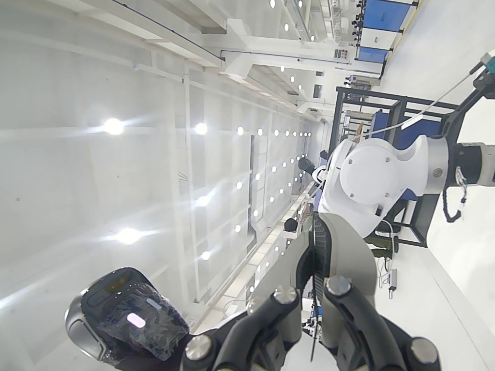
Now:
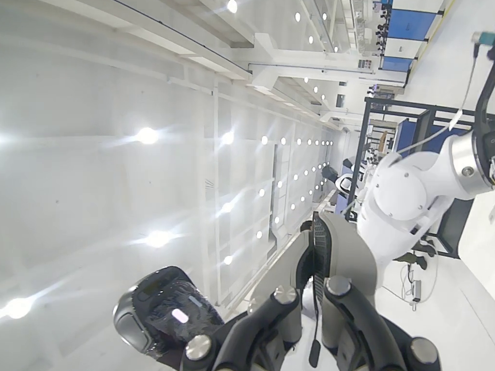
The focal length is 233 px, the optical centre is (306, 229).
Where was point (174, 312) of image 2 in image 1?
[130, 316]
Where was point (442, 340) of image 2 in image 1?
[420, 329]
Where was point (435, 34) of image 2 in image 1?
[409, 25]
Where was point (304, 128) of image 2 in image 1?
[281, 119]
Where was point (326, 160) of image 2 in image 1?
[304, 151]
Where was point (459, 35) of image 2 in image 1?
[432, 27]
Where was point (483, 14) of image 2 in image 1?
[455, 8]
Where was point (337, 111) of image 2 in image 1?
[315, 101]
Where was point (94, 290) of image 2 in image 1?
[63, 293]
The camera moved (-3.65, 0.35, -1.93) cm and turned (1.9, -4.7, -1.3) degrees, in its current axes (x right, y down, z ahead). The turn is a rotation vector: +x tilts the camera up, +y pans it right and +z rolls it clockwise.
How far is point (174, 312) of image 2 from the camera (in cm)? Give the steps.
Match in image 1: (130, 316)
Lens distortion: too large to triangulate
Estimated depth: about 47.3 cm
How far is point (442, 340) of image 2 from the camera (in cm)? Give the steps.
Match in image 1: (420, 329)
Lens distortion: small
With the camera's turn undone = (420, 329) rotated by (-1.9, 4.7, 1.3) degrees = (444, 346)
Disparity in y = 346 - 340 = 6 px, too small to triangulate
Estimated depth: about 206.3 cm
